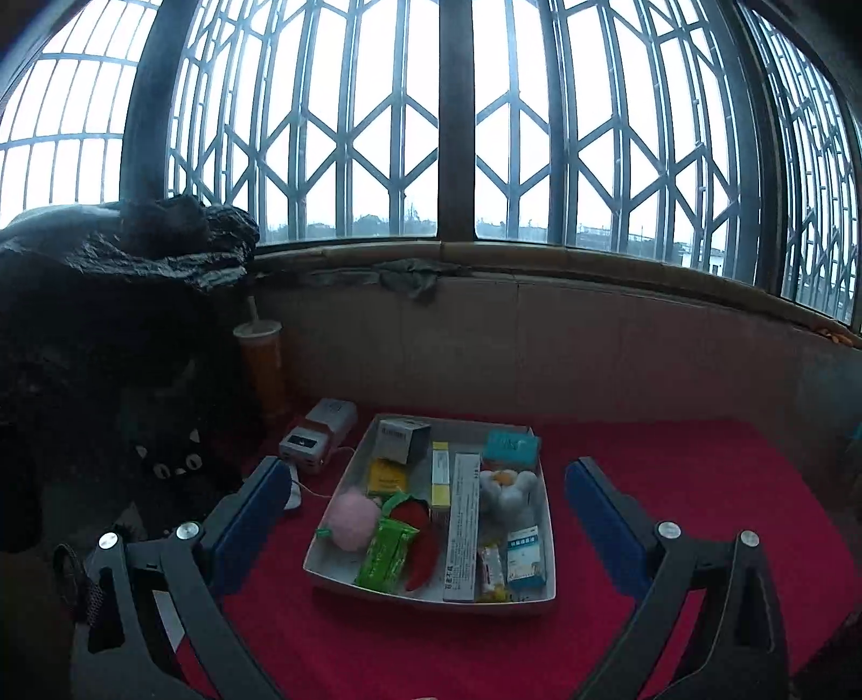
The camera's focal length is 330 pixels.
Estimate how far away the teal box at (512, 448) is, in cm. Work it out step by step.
True size ≈ 7.6 cm
Endpoints: (484, 445), (538, 451)
Size in the image = sqrt((538 - 484)^2 + (451 - 445)^2) = 54 px
Depth = focal length * true size / size in the image = 330 * 7.6 / 54 = 46.4 cm
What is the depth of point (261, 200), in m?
0.726
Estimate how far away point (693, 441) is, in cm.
50.7
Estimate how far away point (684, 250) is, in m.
0.647
